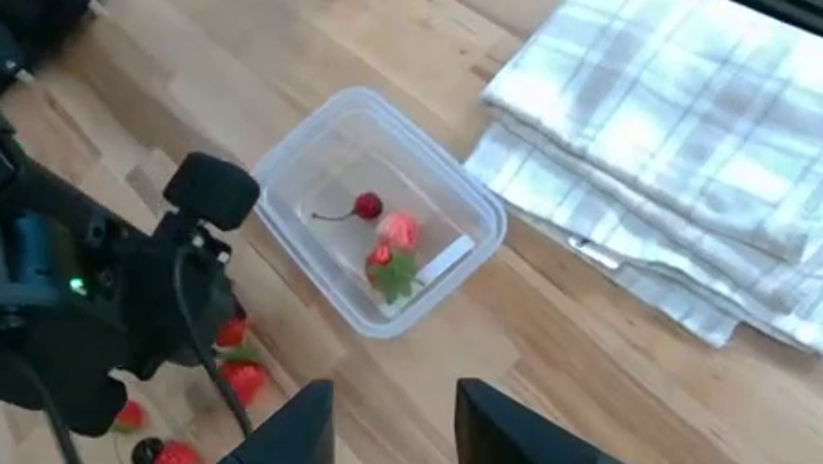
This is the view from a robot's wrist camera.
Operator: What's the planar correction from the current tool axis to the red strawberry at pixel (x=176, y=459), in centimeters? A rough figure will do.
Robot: left: 13 cm and down: 20 cm
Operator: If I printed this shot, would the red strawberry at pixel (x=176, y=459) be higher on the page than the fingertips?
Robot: no
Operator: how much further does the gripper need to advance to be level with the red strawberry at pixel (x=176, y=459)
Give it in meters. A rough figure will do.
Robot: 0.26 m
